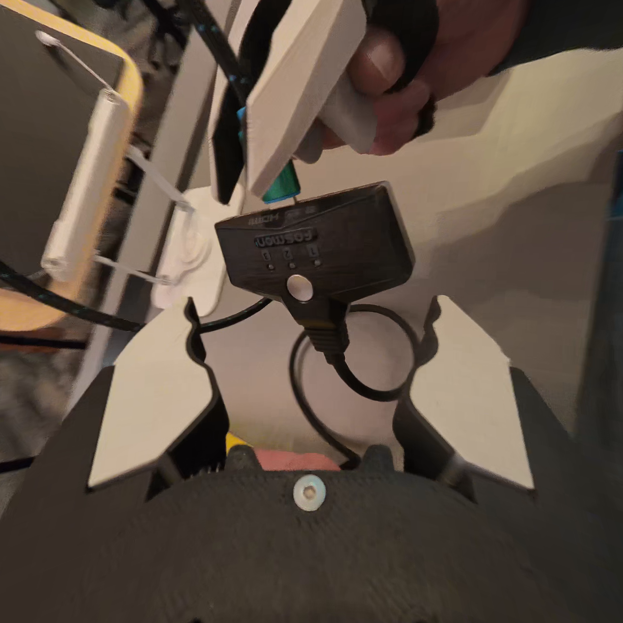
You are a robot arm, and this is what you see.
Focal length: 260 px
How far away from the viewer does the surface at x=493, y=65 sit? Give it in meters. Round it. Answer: 0.16 meters
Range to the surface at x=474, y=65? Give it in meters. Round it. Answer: 0.15 meters
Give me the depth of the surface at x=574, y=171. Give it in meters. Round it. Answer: 0.22 meters
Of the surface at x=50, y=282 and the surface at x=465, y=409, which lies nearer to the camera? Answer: The surface at x=465, y=409
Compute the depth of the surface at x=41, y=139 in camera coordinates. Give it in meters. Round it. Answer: 0.27 meters
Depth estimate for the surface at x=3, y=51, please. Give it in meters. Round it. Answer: 0.27 meters
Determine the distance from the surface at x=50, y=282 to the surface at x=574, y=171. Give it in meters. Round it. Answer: 0.50 meters
